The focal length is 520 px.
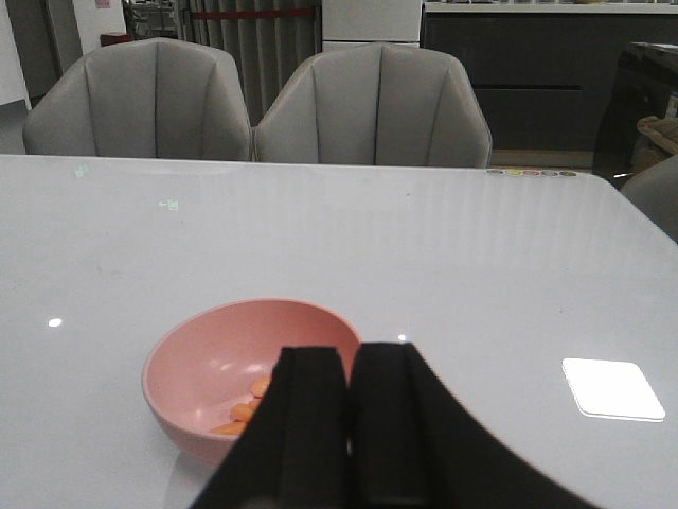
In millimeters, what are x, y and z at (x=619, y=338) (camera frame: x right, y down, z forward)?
(245, 83, 453)

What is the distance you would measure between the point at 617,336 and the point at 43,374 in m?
0.472

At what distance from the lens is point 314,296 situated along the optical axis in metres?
0.509

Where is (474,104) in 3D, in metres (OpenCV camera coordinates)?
(0.274, -0.272, 1.031)

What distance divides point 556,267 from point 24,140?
1058 mm

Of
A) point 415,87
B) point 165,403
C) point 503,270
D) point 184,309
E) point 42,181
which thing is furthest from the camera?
point 415,87

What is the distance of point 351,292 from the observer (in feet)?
1.699

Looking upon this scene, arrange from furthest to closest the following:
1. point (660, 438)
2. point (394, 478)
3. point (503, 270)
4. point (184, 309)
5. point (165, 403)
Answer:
point (503, 270) > point (184, 309) > point (660, 438) > point (165, 403) > point (394, 478)

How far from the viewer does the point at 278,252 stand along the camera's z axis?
59.4cm

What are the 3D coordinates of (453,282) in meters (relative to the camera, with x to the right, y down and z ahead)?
(0.122, 0.041, 0.536)

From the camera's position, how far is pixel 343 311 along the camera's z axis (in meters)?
0.486

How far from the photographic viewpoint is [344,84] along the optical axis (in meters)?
1.134

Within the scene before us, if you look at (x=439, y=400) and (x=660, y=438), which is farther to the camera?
(x=660, y=438)

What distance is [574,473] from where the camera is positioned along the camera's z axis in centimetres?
32.6

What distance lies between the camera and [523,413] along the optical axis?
37.2cm

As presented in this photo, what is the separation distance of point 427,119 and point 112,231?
0.691 metres

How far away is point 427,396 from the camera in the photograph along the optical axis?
0.089 metres

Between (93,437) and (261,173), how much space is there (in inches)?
22.14

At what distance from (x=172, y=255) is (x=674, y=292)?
52.6 centimetres

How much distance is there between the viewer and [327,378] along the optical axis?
9.7 centimetres

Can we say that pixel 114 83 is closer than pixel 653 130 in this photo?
Yes

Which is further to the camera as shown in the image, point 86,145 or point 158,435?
point 86,145

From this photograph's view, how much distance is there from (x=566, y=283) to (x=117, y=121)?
101.6 cm
